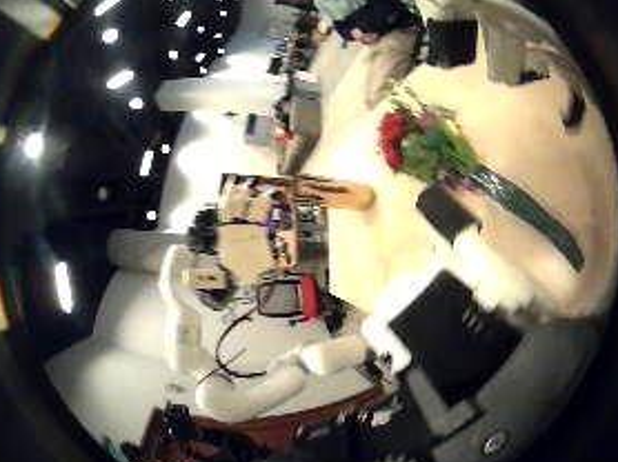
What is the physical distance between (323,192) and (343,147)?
25.5 cm

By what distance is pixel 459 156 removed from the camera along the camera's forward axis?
22.2 centimetres

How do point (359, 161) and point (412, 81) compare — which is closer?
point (412, 81)

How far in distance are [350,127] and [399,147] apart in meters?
0.391

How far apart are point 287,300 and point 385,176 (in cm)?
177.7

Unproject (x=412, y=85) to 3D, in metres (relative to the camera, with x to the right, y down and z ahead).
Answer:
(0.277, -0.391, 0.306)

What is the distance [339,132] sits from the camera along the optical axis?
0.635m

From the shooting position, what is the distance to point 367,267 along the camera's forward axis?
517 millimetres

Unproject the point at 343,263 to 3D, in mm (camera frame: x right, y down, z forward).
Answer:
(132, 125, 638)

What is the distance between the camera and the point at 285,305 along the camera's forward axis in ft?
6.043

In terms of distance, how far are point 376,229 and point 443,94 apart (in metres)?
0.409

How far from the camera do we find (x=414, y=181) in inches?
14.09

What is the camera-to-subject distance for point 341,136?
0.623m

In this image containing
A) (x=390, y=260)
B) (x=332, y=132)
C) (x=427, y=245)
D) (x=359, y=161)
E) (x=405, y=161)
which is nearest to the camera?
(x=405, y=161)

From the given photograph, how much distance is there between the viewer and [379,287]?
47.3 centimetres

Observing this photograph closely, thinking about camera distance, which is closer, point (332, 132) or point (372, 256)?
point (372, 256)

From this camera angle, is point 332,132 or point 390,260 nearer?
point 390,260

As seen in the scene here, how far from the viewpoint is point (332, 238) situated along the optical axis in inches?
27.76

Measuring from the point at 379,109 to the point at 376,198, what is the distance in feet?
0.957

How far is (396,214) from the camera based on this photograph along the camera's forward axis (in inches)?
16.31

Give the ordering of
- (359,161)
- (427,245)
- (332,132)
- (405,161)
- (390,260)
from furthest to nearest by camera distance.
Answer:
(332,132)
(359,161)
(390,260)
(427,245)
(405,161)

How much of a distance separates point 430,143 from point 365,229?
0.336 meters

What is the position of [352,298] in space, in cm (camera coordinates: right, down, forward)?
(15.8, 25.1, 58.8)
